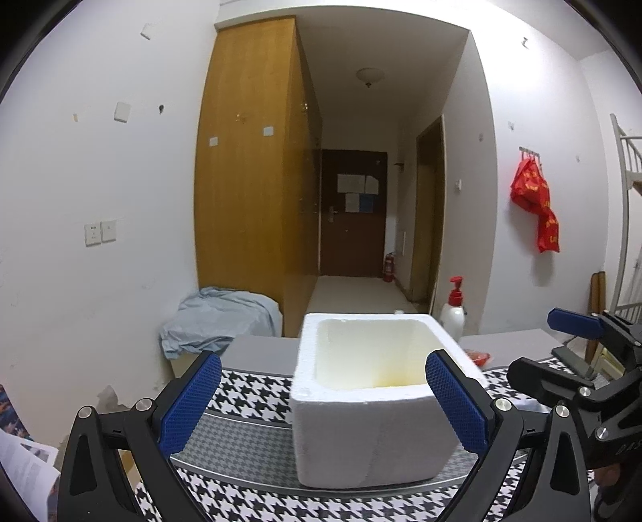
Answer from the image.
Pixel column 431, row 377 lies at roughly 0.3 feet from the camera.
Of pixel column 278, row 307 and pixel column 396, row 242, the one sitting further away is pixel column 396, row 242.
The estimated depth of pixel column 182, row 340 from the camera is 3.4 feet.
